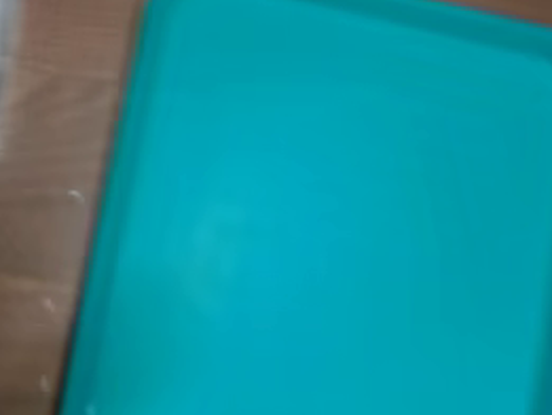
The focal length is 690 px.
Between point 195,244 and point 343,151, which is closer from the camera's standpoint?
point 195,244

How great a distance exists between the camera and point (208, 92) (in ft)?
1.408

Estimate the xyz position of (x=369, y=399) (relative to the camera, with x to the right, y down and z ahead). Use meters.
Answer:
(0.055, 0.118, 0.441)

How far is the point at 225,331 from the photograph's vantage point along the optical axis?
419mm

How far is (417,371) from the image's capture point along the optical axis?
0.451 meters

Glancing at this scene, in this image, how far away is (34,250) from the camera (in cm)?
39.2

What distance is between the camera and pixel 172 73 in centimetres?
42.4

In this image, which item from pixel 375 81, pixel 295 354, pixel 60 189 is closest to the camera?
pixel 60 189

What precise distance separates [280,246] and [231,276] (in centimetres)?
3.5

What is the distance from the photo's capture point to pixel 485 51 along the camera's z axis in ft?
1.588

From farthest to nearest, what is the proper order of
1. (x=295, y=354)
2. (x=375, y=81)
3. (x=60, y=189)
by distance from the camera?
(x=375, y=81) → (x=295, y=354) → (x=60, y=189)

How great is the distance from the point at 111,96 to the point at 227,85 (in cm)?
7.2

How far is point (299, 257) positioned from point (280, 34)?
139 mm

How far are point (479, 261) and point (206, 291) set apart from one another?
0.575ft

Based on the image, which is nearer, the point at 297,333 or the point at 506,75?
the point at 297,333

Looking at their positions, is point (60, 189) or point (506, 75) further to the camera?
point (506, 75)

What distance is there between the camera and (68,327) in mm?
394

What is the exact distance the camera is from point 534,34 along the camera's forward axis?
1.594 feet

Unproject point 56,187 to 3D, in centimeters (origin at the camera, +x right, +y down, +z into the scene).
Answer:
(-13.2, -1.2, 39.9)

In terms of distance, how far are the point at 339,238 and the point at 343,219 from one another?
12 millimetres

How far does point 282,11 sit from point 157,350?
22.5 centimetres

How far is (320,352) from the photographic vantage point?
43.5cm

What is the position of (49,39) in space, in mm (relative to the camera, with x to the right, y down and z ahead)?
(-138, -103, 405)
